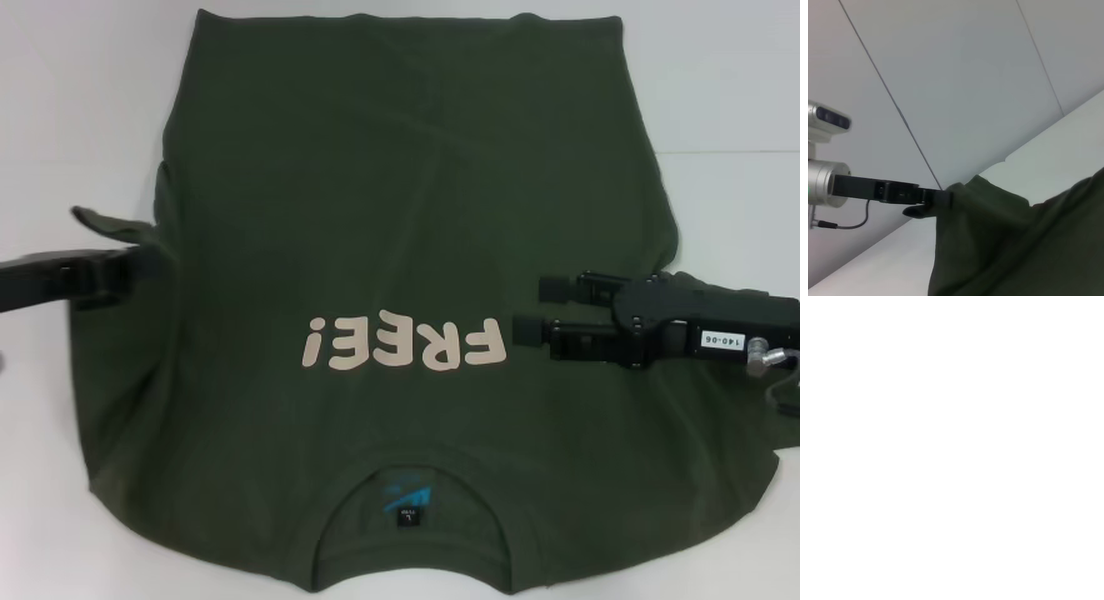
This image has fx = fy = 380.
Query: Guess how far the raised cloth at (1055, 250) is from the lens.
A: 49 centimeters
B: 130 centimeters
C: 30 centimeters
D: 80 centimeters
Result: A
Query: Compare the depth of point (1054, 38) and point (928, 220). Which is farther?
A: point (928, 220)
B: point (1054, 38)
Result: B
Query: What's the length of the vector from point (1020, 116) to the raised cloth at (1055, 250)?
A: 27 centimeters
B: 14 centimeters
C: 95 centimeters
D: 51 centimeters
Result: D
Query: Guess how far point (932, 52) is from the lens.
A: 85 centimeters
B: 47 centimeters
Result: A
